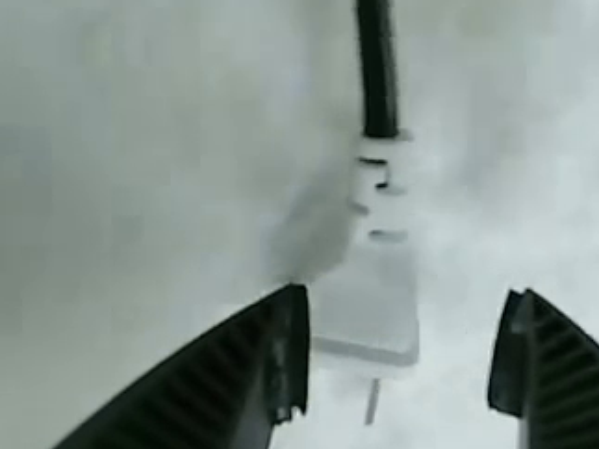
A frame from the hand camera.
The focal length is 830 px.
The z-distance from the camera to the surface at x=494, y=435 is 151 mm.
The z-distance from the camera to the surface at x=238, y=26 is 125 mm.
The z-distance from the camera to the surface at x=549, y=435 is 95 mm.
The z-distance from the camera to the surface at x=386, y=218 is 135 mm.
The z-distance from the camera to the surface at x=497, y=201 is 133 mm.
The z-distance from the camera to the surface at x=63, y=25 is 126 mm.
